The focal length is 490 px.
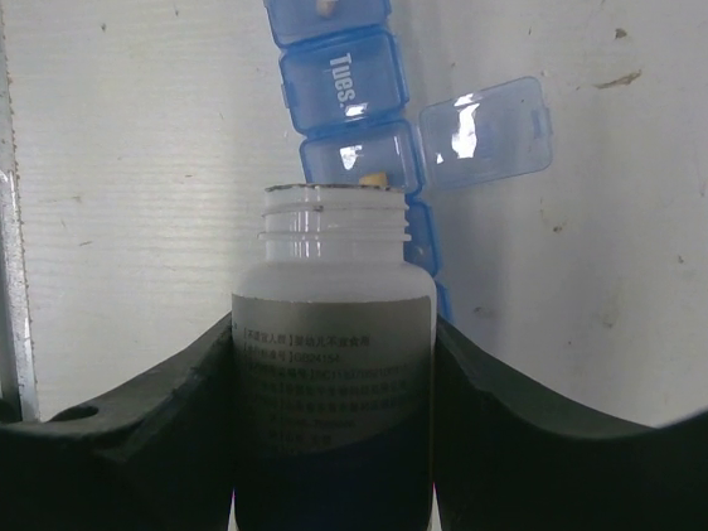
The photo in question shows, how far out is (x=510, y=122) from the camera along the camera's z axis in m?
0.15

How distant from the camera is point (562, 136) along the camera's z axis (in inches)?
7.17

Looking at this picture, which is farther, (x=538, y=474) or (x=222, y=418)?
(x=222, y=418)

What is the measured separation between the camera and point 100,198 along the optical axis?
0.626 feet

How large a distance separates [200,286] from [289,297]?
0.348ft

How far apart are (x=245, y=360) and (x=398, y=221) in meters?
0.05

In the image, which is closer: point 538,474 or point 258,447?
point 538,474

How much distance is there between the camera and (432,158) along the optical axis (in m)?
0.16

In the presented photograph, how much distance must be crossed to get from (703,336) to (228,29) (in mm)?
215

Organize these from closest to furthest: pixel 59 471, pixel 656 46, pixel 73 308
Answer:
pixel 59 471 < pixel 656 46 < pixel 73 308

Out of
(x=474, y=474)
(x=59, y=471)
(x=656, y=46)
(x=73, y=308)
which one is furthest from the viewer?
(x=73, y=308)

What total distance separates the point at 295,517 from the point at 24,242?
0.17 m

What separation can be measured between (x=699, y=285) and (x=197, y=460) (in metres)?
0.19

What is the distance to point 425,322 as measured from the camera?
110 mm

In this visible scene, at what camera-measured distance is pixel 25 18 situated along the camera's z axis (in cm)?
18.2

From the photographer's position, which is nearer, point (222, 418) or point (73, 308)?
point (222, 418)

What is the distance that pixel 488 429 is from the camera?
0.08 metres

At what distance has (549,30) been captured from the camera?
0.581 ft

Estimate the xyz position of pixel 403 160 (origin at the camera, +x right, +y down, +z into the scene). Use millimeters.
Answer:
(17, -35, 165)

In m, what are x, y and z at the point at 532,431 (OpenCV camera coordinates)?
(0.023, 0.021, 0.064)

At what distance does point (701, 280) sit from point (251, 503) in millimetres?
181

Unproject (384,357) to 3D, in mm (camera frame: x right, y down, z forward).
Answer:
(6, 19, 102)

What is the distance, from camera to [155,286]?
19.5 centimetres
